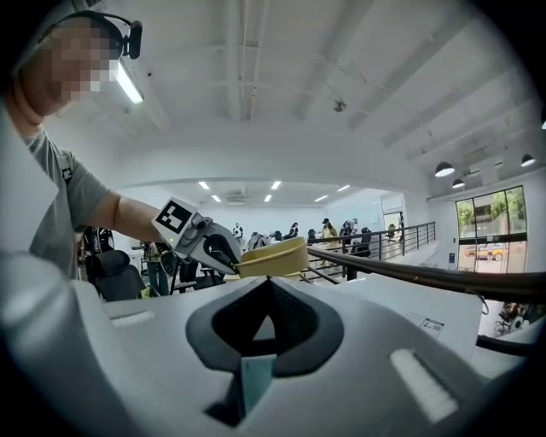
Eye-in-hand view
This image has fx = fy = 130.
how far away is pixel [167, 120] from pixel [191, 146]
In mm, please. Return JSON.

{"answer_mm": 920}

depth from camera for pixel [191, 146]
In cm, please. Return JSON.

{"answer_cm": 217.9}

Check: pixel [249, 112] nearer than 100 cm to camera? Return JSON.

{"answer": false}

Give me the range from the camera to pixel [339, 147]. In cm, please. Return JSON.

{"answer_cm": 275.6}

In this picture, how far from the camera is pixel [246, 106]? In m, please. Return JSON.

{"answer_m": 2.013}

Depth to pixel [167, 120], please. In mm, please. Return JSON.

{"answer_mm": 1954}

